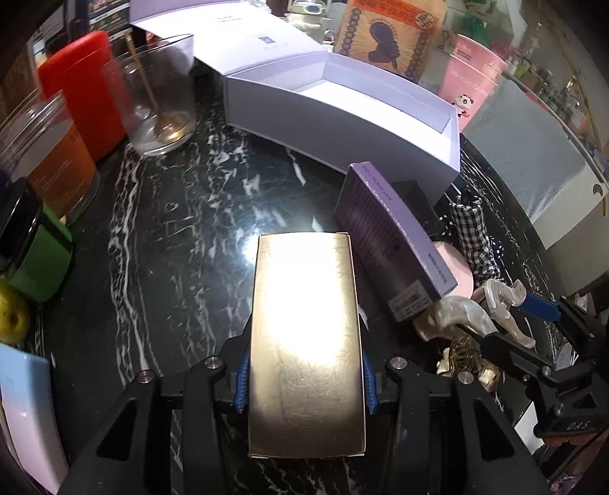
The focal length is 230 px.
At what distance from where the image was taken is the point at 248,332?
3.66 inches

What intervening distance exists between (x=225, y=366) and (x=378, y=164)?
0.560ft

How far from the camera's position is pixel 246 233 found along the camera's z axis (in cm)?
15.3

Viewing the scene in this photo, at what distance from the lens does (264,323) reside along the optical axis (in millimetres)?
89

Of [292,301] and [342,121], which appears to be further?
[342,121]

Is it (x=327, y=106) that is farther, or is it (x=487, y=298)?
(x=327, y=106)

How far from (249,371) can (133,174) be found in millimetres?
204

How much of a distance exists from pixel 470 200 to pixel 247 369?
160mm

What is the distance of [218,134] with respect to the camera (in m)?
0.203

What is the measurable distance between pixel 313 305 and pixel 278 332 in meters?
0.018

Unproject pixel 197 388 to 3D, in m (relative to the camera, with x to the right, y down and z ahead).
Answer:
(-0.035, 0.043, 0.062)

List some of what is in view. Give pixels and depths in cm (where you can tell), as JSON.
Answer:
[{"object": "purple box", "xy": [395, 243], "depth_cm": 11.3}, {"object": "bench", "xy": [243, 232], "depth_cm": 15.3}, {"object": "gold box", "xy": [306, 343], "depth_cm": 8.5}, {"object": "glass", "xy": [159, 96]}]

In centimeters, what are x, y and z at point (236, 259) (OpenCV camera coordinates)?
(-4.3, 0.1, 14.3)

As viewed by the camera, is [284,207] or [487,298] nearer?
[487,298]

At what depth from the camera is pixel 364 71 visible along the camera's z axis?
10.48 inches

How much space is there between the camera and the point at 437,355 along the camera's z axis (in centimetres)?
12.9

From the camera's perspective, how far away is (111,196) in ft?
0.500

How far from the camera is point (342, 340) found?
8.6cm
